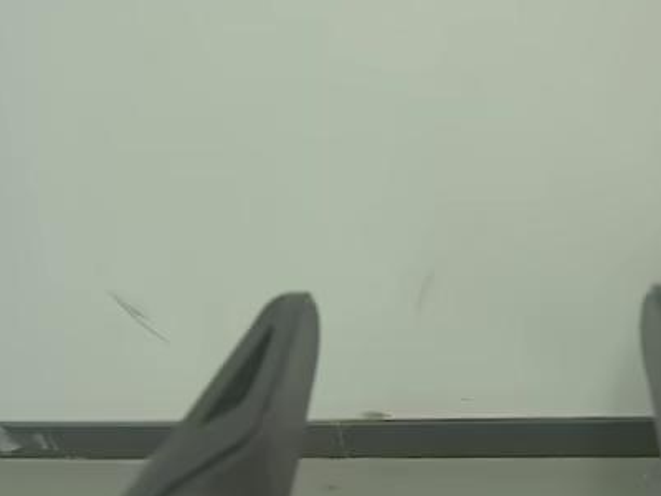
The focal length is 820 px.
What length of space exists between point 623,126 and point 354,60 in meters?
0.171

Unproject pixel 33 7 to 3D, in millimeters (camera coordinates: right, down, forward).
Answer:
(-175, -142, 533)

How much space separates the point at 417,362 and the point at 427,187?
13.5 cm

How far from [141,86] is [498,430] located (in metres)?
0.354

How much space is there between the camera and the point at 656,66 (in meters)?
0.479

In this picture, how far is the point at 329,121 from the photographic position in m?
0.536

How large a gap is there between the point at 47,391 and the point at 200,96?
0.881 ft

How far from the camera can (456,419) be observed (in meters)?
0.618

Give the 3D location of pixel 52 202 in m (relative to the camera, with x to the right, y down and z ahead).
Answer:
(-0.186, -0.029, 0.585)

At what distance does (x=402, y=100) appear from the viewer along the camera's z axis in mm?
523

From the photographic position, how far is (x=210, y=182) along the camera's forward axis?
56.3 centimetres

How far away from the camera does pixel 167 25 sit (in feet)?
1.728

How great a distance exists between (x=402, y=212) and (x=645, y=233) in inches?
6.45

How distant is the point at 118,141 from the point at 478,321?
0.887 ft

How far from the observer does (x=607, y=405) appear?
0.593 m

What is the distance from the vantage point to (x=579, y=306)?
0.563 m

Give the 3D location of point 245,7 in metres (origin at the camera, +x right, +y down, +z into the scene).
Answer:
(-0.049, -0.141, 0.515)

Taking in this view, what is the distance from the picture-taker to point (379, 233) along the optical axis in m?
0.562
